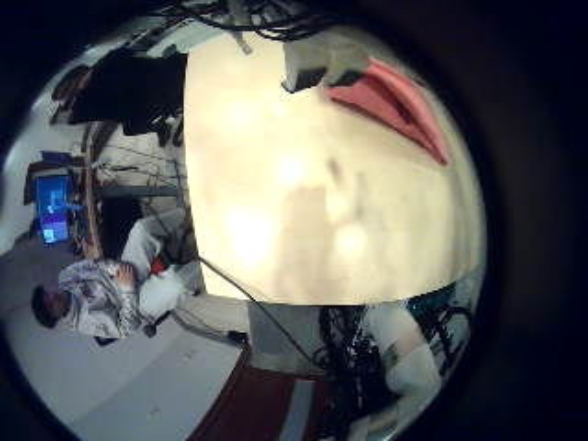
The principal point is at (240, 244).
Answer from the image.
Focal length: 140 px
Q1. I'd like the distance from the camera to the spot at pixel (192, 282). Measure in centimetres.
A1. It's roughly 67.9 centimetres from the lens.

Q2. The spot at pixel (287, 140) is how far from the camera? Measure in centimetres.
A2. The depth is 17.7 centimetres.

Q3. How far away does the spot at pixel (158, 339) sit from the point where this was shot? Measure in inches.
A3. Looks like 54.7 inches.

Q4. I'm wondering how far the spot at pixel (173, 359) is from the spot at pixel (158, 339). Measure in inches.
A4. approx 15.6 inches

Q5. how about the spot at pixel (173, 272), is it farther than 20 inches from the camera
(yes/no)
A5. Yes.

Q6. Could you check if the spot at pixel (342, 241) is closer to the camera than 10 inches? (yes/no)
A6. Yes.

